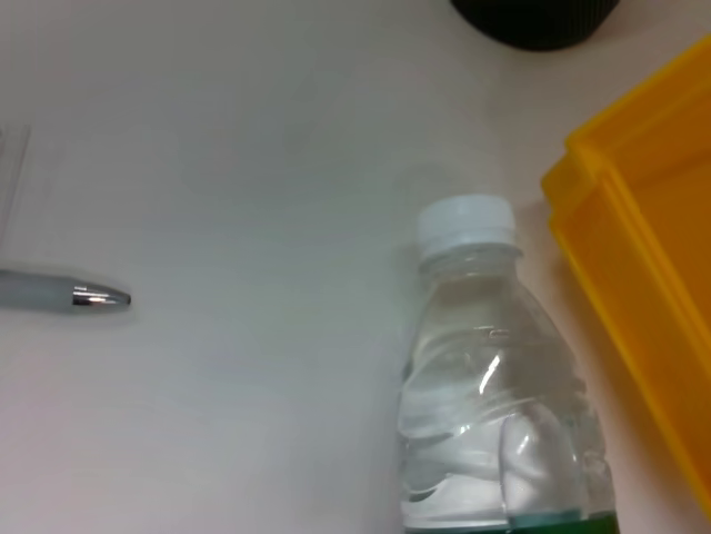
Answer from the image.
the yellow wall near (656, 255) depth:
19.2 centimeters
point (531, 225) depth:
25.8 centimeters
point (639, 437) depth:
24.1 centimeters
